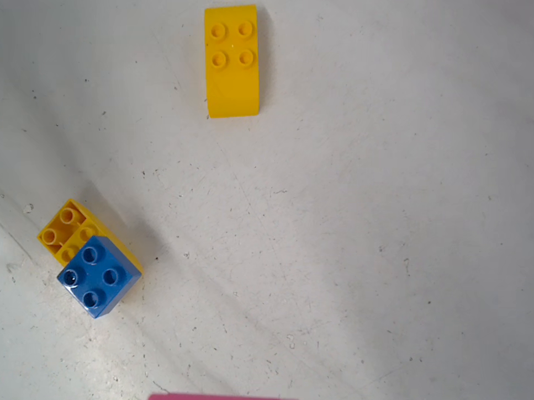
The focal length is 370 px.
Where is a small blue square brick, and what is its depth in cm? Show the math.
Pixel: (98, 275)
Edge pixels: (76, 298), (121, 253)
Apparent span = sqrt((121 - 76)^2 + (298 - 253)^2) = 64 px
True span ≈ 3.5 cm
Distance from the camera = focal length * true span / apparent span = 370 * 3.5 / 64 = 20.2 cm
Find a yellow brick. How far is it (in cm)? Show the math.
Pixel: (231, 25)
Edge pixels: (206, 62), (258, 60)
Apparent span = sqrt((258 - 206)^2 + (62 - 60)^2) = 52 px
True span ≈ 3.1 cm
Distance from the camera = focal length * true span / apparent span = 370 * 3.1 / 52 = 22.1 cm
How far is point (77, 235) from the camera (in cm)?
22.4
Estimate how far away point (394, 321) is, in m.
0.23
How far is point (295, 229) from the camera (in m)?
0.24
